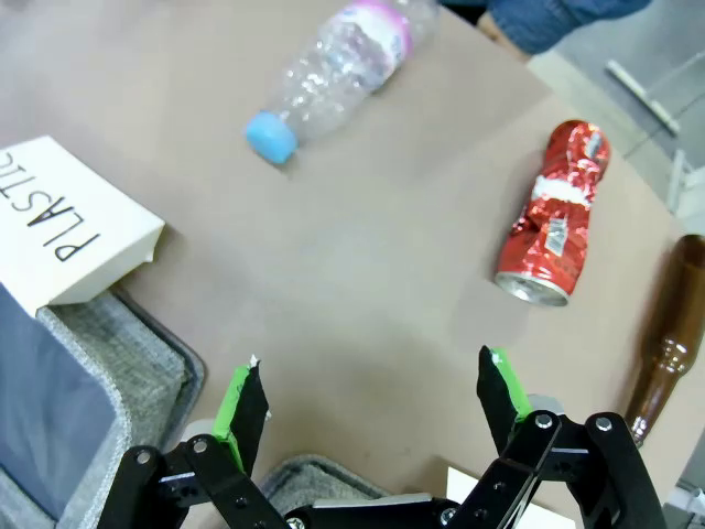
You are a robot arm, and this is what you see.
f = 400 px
Range to pixel (609, 200)? Report lengths in centimeters. 28.6
If I drew a straight line from pixel (36, 203) to the red can at (551, 215), how long would it be? Report lengths in centimeters. 30.3
Can you tell how far pixel (289, 220) is from the camera? Report lengths in centimeters. 25.3
Depth to pixel (148, 401), please. Report lengths in centimeters. 16.1
checking depth order, pixel (36, 203) or pixel (449, 366) nearer the camera? pixel (36, 203)
